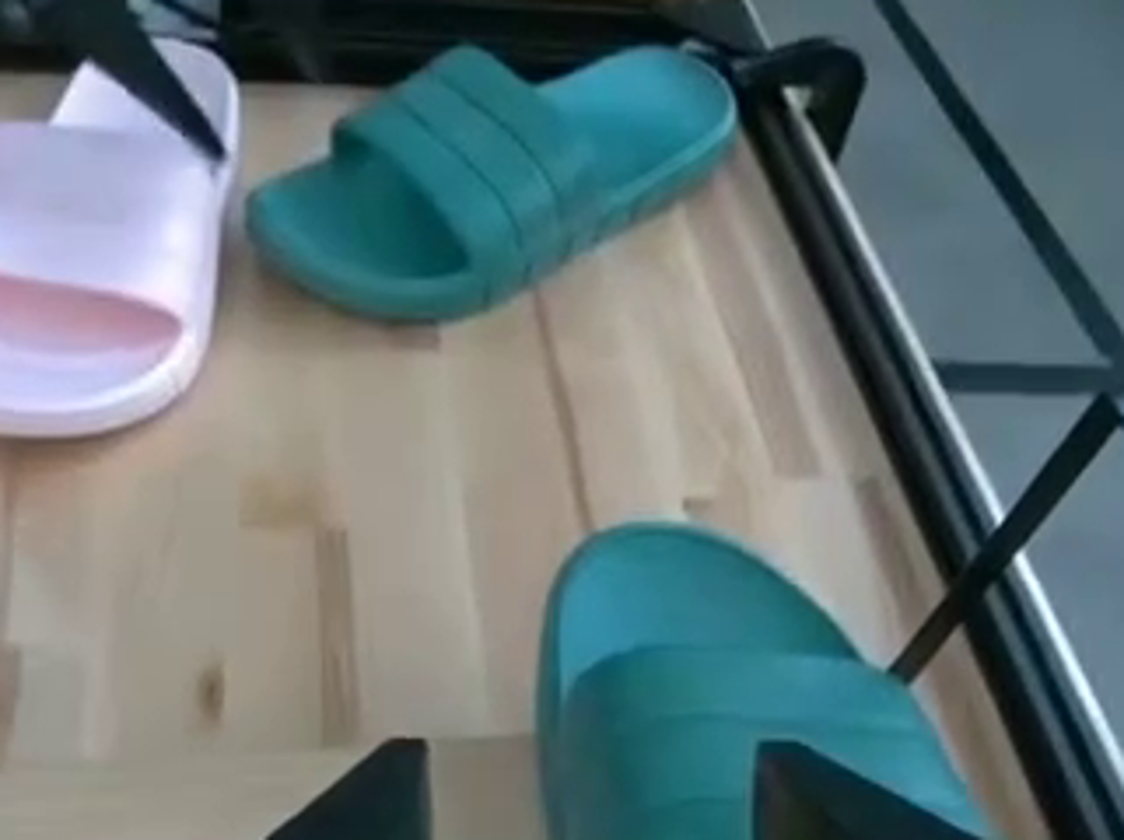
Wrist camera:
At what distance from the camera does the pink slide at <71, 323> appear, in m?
0.427 metres

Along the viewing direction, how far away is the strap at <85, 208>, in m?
0.425 metres

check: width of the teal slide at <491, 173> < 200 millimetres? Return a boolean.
true

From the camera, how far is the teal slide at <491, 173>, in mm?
475 millimetres

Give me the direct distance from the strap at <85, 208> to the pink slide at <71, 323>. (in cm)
4.3 centimetres

